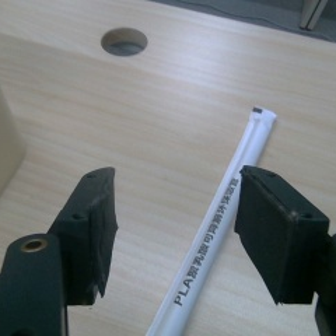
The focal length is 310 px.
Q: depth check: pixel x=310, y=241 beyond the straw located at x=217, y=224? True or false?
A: false
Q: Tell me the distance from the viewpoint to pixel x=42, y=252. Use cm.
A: 6.2 cm, roughly.
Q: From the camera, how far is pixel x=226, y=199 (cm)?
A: 22.6 cm from the camera.
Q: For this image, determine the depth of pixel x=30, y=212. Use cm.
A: The camera is 21.5 cm from pixel x=30, y=212.
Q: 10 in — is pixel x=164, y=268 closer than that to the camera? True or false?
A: true
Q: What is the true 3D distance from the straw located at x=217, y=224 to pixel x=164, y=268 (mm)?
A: My estimate is 49 mm.
